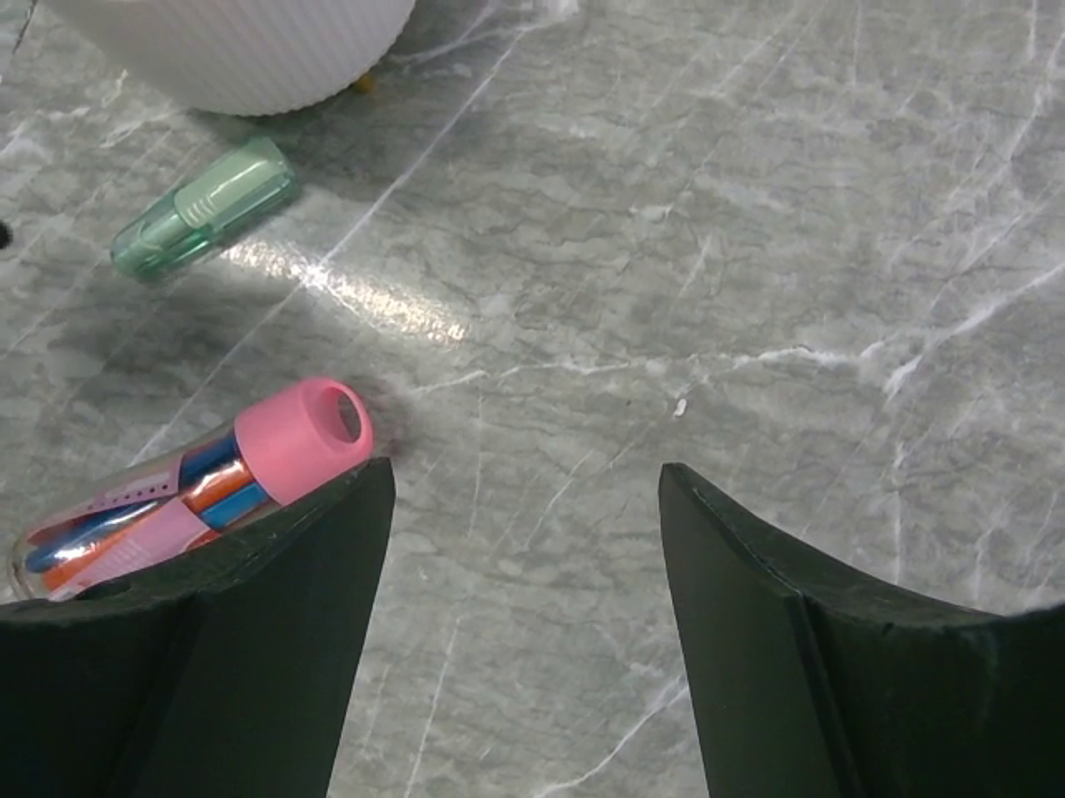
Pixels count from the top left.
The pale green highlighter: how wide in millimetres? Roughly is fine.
Just about 27 mm.
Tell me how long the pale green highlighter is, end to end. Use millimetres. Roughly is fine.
My estimate is 86 mm.
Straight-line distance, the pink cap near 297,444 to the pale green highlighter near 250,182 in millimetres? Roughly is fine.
118 mm
